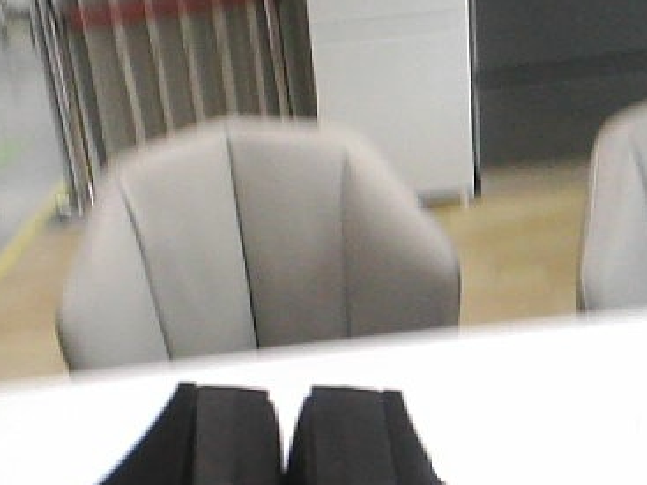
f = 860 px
What's the range from the camera to the point at (637, 260)? Round it. Write numbers in words.
Answer: forty inches
Figure out whether the point at (330, 154) or the point at (612, 380) is nearer the camera.
Answer: the point at (612, 380)
I'm wondering how far the point at (330, 154) is from the point at (365, 191). Round it. Write numbers in words.
Answer: three inches
How much is the distance from the point at (356, 171) to the point at (337, 253)? Round it. Write numbers in words.
Answer: four inches
How much distance lies between the point at (637, 260) and the point at (612, 380), point to point? Round it. Write numbers in words.
Answer: eleven inches
i need the depth for the point at (356, 171)
Round it. Write numbers in words.
Answer: forty-four inches
Depth of the point at (80, 339) from the viewer? Round it. Write numbers in words.
Answer: forty inches
